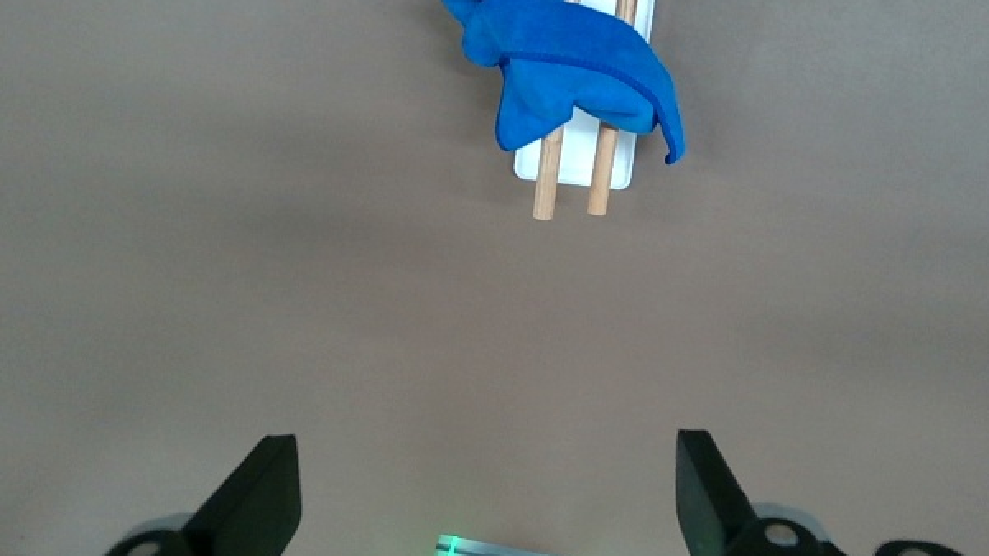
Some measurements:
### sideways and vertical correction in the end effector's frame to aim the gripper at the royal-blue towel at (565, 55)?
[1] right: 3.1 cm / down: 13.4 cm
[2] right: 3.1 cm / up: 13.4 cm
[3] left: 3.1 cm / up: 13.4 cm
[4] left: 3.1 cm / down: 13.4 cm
2

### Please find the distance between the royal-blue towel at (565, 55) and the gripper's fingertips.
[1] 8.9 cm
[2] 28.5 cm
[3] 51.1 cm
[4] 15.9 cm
2

